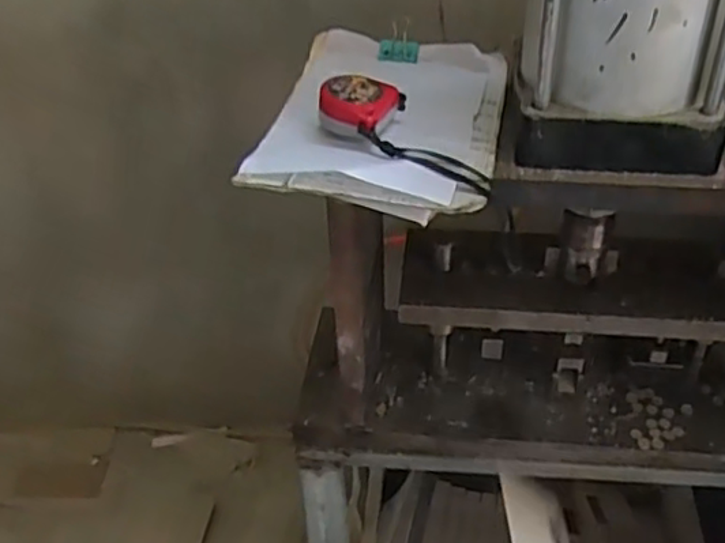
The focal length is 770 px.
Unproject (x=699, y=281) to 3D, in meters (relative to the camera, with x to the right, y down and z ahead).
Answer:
(0.290, 0.008, 0.650)

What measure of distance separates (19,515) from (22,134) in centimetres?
60.4

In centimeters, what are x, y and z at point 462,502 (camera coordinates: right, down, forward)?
(13.2, 30.5, 101.0)

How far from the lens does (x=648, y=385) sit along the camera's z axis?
742 mm

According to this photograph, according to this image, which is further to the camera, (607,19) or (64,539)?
(64,539)

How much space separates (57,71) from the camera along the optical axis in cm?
91.9

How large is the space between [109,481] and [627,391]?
85.6 centimetres

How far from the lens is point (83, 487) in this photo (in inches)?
49.02

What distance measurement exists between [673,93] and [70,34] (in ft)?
2.211

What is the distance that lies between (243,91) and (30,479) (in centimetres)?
75.6

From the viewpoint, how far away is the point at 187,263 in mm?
1108

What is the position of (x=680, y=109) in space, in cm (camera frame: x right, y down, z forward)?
(21.2, -10.8, 50.6)

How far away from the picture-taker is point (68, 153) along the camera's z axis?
0.967 meters

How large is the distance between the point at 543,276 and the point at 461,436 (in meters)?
0.168

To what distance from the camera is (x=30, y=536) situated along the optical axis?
3.865 ft

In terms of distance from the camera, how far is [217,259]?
3.627ft

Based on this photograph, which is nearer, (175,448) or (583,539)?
(583,539)

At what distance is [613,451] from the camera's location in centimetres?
68.4

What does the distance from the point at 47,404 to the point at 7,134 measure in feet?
1.674

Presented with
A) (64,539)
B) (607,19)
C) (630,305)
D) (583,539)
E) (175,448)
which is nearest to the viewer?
(607,19)

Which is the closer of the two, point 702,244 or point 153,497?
point 702,244

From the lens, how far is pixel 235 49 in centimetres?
89.6

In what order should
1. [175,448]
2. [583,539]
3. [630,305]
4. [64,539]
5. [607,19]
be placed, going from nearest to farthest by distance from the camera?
[607,19], [630,305], [583,539], [64,539], [175,448]
